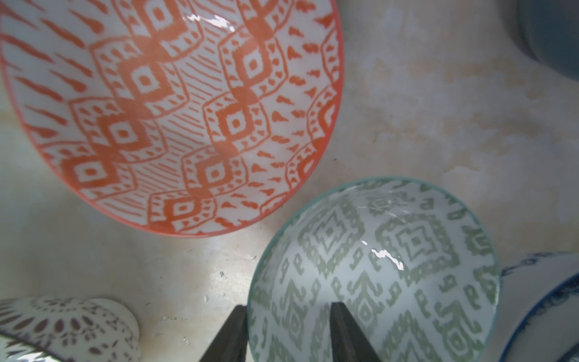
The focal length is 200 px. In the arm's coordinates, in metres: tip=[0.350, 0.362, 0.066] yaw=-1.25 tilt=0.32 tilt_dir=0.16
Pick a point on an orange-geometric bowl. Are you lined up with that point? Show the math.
Orange-geometric bowl: pixel (175, 109)
Where the gripper would land: (284, 254)
Gap right in the image ≈ -0.064 m
Gap up in the image ≈ 0.090 m
Image right, in the arm's axes = (cos(yaw), sin(yaw)) = (cos(-1.25), sin(-1.25)) = (0.315, -0.949)
Image up, in the arm's axes = (-sin(yaw), cos(yaw)) = (0.949, 0.315)
Move = gap right * image right + gap up * image up = -0.064 * (0.315, -0.949) + 0.090 * (0.949, 0.315) = (0.065, 0.089) m
New position = tip + move = (0.350, 0.362) + (0.065, 0.089) = (0.415, 0.451) m
Distance to move = sqrt(0.065^2 + 0.089^2) = 0.110 m
Lined up (within 0.02 m)? 0.110 >= 0.02, so no
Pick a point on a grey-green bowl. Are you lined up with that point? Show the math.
Grey-green bowl: pixel (376, 272)
Where the gripper would land: (284, 254)
Gap right in the image ≈ 0.056 m
Gap up in the image ≈ -0.002 m
Image right, in the arm's axes = (cos(yaw), sin(yaw)) = (cos(-1.25), sin(-1.25)) = (0.315, -0.949)
Image up, in the arm's axes = (-sin(yaw), cos(yaw)) = (0.949, 0.315)
Move = gap right * image right + gap up * image up = 0.056 * (0.315, -0.949) + (-0.002) * (0.949, 0.315) = (0.016, -0.054) m
New position = tip + move = (0.350, 0.362) + (0.016, -0.054) = (0.366, 0.308) m
Distance to move = sqrt(0.016^2 + (-0.054)^2) = 0.056 m
Lined up (within 0.02 m)? 0.056 >= 0.02, so no
